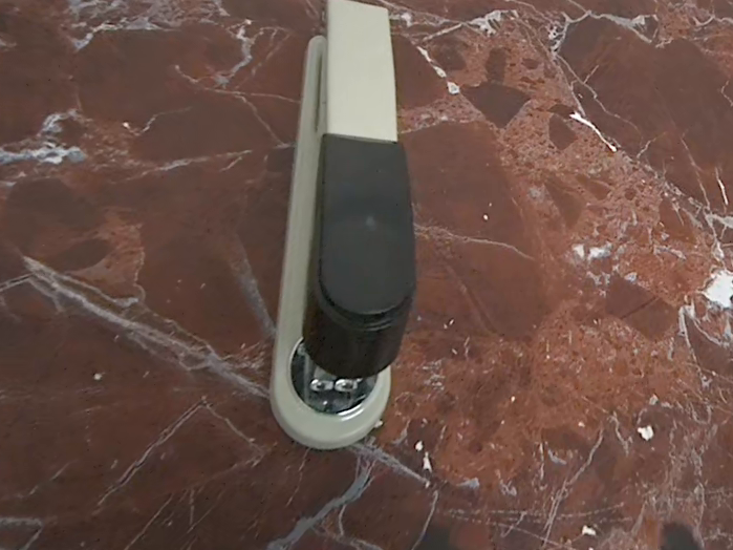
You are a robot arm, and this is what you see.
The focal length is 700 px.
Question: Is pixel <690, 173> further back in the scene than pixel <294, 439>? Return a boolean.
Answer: True

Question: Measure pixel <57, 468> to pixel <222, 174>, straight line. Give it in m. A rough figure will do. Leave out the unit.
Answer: 0.10

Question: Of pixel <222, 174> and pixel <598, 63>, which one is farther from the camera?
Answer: pixel <598, 63>

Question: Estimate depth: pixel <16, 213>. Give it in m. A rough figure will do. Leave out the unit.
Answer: 0.26

